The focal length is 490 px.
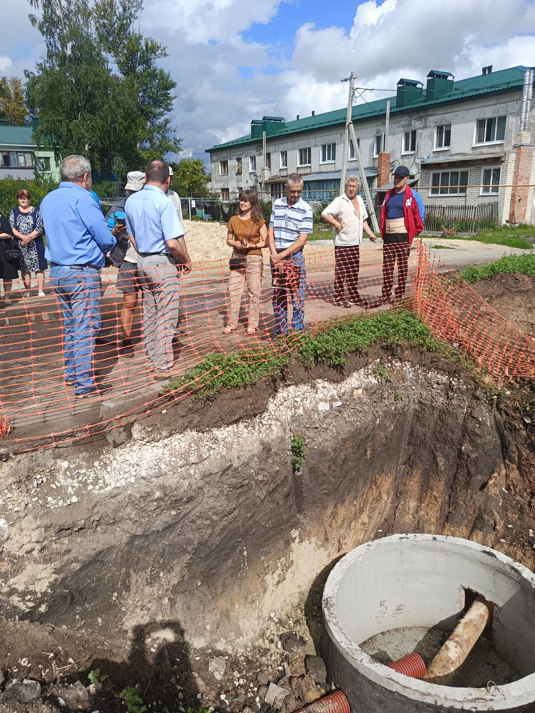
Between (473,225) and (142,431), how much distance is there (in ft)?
72.4

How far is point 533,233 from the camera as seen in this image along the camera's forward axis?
19.8 meters

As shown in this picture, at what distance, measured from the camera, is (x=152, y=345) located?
4.52 metres

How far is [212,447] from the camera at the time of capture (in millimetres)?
3967

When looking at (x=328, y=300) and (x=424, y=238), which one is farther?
(x=424, y=238)

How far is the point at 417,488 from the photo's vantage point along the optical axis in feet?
17.7

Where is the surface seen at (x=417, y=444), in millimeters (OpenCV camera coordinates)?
(1618, 954, 5328)

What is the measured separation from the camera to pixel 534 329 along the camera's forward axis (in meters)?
6.66

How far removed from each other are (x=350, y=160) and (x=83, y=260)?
28.6m

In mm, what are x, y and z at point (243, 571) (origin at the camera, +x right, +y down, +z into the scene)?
(-203, 1828, 4199)

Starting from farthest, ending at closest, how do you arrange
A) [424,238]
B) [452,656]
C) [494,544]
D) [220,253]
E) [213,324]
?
[424,238]
[220,253]
[213,324]
[494,544]
[452,656]

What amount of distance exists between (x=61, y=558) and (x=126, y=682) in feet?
3.23

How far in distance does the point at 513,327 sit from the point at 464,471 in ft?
7.69

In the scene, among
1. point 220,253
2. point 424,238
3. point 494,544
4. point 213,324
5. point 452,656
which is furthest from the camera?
point 424,238

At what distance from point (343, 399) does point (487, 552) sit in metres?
1.87

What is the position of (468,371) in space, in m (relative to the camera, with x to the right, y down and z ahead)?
(2.11, 0.16, 5.19)

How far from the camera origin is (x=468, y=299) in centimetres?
720

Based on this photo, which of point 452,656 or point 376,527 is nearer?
point 452,656

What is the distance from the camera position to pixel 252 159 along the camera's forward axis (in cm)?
3719

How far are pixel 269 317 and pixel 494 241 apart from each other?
43.5 ft

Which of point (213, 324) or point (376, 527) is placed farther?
point (213, 324)

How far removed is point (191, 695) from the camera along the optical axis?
11.8 ft

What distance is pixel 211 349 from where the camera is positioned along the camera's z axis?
16.8 ft
